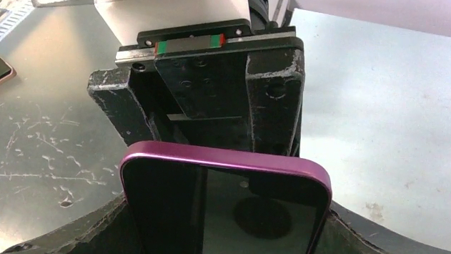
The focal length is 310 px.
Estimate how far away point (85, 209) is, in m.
0.368
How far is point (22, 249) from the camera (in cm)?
7.5
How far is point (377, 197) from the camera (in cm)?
38.6
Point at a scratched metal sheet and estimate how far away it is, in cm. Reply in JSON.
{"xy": [27, 154], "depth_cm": 40.7}
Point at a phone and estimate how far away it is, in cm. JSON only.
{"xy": [229, 207], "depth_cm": 10.4}
